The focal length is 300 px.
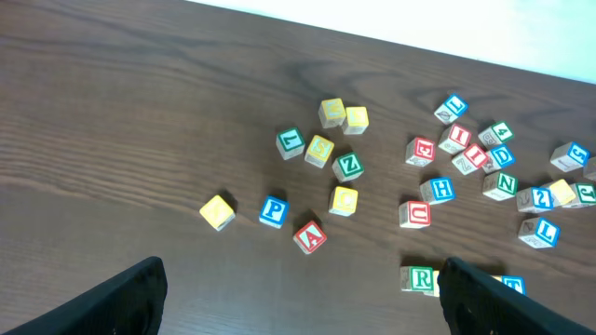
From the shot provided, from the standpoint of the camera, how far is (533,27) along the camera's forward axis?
45.8 centimetres

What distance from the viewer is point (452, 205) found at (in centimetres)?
43.8

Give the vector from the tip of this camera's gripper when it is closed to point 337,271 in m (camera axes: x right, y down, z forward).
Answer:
(0.049, 0.100, 0.296)

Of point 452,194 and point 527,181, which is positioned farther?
point 527,181

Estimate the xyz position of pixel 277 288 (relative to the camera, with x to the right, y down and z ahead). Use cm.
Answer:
(-2.8, 15.1, 37.6)

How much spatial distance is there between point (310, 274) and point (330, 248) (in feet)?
0.137

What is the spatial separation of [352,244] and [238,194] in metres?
0.167

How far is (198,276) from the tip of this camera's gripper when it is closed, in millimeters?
318

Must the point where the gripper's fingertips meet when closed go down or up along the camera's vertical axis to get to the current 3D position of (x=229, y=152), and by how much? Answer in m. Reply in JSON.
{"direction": "up", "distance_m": 0.056}

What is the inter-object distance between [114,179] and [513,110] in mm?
627

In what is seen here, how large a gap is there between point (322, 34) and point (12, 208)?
1.652ft

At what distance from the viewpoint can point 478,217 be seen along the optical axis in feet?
1.432

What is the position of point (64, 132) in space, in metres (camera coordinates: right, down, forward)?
(-0.323, -0.048, 0.411)

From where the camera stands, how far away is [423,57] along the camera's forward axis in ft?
1.716

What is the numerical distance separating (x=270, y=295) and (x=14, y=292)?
292 mm

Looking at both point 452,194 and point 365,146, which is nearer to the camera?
point 452,194

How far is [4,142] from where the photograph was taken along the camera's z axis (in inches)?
15.64

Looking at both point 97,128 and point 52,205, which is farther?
point 97,128

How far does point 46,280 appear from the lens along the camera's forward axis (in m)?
0.351

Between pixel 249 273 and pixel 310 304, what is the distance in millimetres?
86

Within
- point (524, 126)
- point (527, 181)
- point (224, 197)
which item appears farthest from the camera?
point (524, 126)

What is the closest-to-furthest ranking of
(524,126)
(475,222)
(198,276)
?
1. (198,276)
2. (475,222)
3. (524,126)

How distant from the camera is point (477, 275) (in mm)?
78

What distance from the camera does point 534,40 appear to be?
480mm

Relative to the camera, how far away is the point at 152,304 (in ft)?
0.286

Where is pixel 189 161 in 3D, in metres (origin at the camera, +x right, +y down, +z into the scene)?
(-0.152, -0.009, 0.416)

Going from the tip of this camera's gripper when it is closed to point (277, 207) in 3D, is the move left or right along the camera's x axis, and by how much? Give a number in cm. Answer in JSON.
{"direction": "left", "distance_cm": 2.7}
